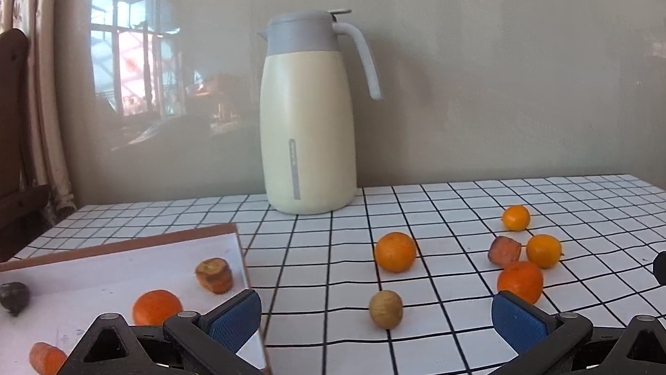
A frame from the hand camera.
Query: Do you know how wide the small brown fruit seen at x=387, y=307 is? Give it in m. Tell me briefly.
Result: Looks like 0.024 meters.
